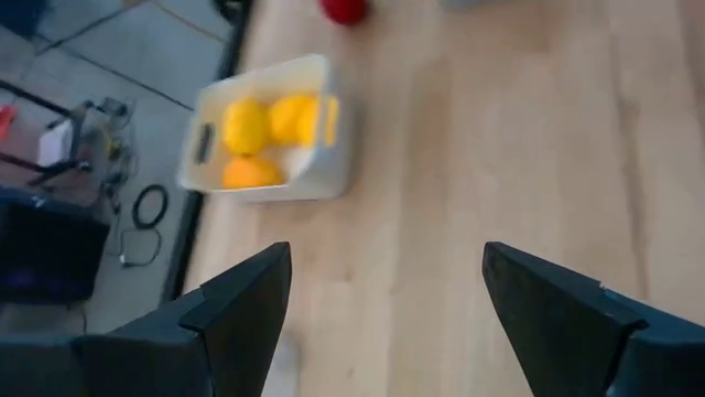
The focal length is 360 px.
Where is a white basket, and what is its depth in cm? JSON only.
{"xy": [316, 169], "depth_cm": 34.5}
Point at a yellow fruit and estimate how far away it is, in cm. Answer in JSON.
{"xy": [246, 126], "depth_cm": 40.6}
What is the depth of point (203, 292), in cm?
7.3
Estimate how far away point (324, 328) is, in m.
0.36
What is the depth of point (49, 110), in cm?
278.0
